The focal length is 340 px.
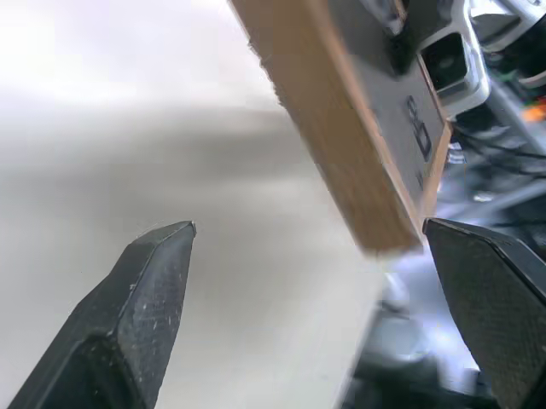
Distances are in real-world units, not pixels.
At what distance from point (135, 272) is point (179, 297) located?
0.03 meters

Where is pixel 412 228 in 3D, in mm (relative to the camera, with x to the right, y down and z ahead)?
(44, 7, 106)

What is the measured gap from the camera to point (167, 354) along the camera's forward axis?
0.08m

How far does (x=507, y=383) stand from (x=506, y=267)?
0.075ft

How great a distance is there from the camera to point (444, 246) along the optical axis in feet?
0.30

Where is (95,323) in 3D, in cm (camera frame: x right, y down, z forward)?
(-3.0, 2.0, 5.7)

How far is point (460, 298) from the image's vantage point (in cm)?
8.4

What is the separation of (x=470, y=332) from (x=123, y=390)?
7.6cm

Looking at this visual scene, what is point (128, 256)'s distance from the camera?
0.07 meters

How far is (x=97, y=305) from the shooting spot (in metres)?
0.06

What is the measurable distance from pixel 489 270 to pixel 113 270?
0.08 metres

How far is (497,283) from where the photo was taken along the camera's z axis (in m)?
0.07

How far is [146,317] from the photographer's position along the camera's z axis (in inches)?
2.57

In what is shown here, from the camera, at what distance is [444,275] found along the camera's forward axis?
0.09 metres

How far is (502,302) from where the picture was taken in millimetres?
67

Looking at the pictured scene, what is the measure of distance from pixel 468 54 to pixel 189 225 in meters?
0.19

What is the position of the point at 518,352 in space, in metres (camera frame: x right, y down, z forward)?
(0.047, 0.028, 0.063)
